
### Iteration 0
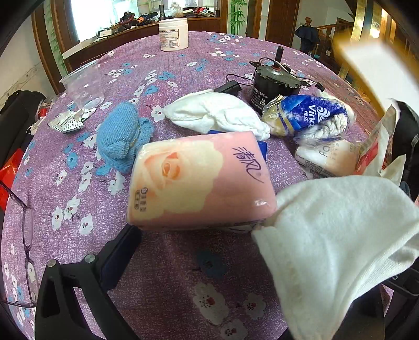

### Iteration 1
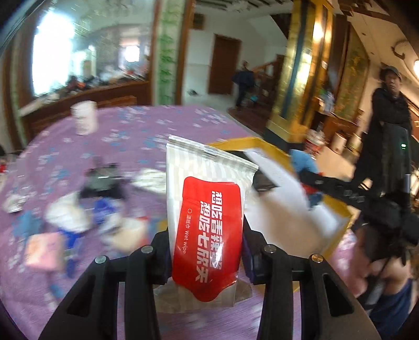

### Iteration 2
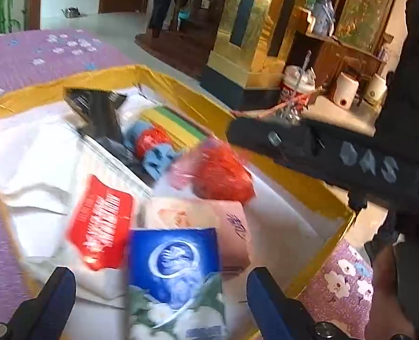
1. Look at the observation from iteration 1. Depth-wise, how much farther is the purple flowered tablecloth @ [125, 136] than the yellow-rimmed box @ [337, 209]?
7.9 inches
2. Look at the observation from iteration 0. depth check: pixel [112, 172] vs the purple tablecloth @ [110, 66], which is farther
The purple tablecloth @ [110, 66]
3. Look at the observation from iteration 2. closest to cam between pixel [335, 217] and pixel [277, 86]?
Pixel [335, 217]
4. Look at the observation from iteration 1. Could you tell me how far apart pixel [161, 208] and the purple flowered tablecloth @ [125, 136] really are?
12.5 inches
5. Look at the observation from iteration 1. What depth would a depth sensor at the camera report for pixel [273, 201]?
11.5 inches
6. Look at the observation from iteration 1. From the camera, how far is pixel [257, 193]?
12.0 inches
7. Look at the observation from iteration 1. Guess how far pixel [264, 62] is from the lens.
154.4 inches
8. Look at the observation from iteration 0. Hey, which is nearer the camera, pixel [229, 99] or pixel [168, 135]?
Pixel [229, 99]
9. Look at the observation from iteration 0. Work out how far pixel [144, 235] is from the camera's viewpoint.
4.2 inches
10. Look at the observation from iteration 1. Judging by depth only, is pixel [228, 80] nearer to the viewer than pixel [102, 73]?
No
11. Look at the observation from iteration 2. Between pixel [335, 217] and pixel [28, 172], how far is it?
10.2 inches
